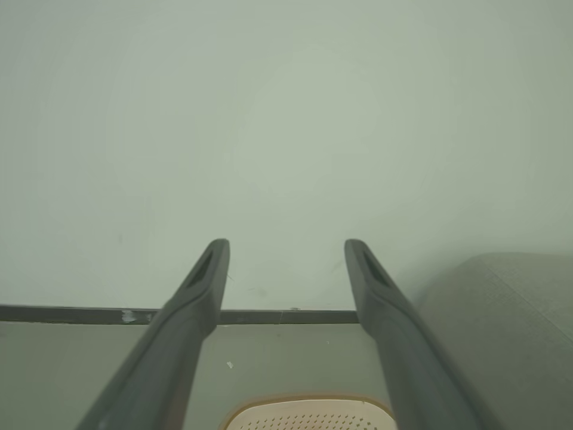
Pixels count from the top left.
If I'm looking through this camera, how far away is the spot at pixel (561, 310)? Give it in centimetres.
Around 45.3 centimetres.
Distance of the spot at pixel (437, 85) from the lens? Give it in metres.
Looks like 0.508 metres.
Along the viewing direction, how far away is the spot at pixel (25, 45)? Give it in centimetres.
Depth: 39.2 centimetres.
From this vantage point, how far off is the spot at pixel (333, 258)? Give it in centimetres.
69.2 centimetres from the camera.
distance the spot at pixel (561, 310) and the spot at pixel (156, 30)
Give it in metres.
0.765 metres or so.
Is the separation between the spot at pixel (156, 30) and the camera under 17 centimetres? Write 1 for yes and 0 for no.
0
